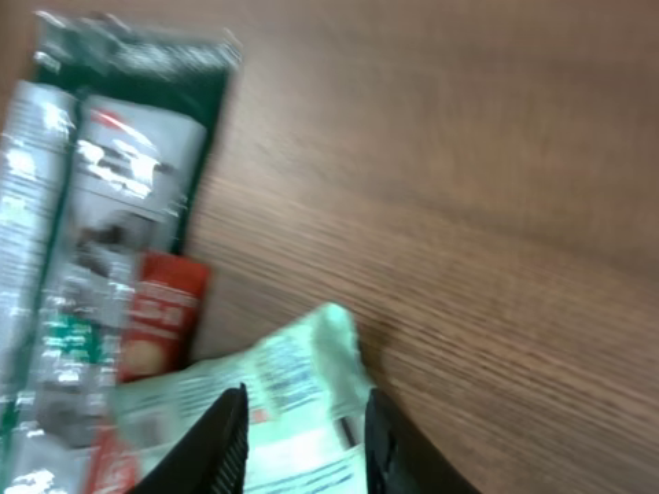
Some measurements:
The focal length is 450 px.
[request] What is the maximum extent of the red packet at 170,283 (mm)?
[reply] Around 58 mm
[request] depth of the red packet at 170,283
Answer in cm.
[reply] Around 20.9 cm
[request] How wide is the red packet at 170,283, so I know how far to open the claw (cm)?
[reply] Around 3.0 cm
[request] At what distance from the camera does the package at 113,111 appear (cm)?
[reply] Around 22.7 cm
